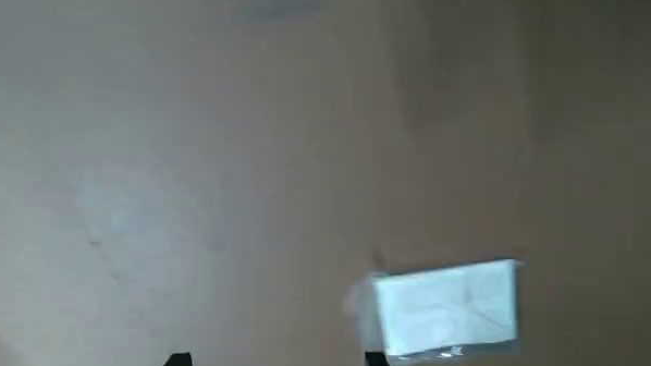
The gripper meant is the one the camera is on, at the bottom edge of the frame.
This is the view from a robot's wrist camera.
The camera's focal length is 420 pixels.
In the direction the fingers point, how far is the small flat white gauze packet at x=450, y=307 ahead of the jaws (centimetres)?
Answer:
13.4 centimetres
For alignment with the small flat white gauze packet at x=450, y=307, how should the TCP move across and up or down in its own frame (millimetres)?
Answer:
109 millimetres right, 24 millimetres down
